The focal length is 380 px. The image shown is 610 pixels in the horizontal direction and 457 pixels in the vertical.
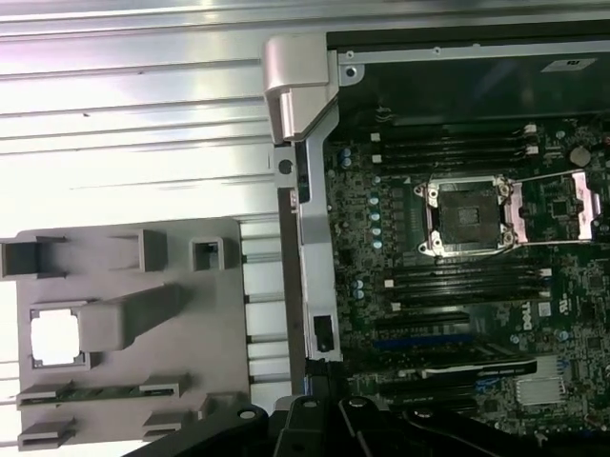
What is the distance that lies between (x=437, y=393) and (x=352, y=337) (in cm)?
9.6

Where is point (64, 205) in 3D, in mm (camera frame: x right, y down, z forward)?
(-239, -28, 370)

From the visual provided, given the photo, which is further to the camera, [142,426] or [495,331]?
[495,331]

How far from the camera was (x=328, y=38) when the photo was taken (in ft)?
0.693

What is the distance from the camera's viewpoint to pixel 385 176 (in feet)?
1.190

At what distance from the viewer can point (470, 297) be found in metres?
0.359

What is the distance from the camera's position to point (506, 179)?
0.362 meters

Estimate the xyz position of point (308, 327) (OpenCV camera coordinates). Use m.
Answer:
(0.002, 0.052, 0.206)

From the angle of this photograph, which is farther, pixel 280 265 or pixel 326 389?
pixel 280 265

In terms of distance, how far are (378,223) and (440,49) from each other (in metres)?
0.174

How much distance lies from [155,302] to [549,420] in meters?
0.381

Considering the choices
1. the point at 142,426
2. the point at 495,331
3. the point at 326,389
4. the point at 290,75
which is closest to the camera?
the point at 326,389

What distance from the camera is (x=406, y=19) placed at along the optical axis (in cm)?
38.9

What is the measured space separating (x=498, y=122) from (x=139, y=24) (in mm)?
373

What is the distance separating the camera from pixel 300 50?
0.211 metres

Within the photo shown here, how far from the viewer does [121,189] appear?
14.68 inches

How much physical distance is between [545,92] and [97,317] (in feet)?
1.213

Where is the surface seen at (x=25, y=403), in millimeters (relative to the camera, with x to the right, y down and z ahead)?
(-251, 153, 335)

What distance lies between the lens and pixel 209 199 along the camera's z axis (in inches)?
14.76

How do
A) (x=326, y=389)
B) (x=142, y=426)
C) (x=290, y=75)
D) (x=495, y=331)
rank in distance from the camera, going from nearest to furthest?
(x=326, y=389) → (x=290, y=75) → (x=142, y=426) → (x=495, y=331)

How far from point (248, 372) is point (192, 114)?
0.262 m

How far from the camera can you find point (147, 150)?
37.5 cm
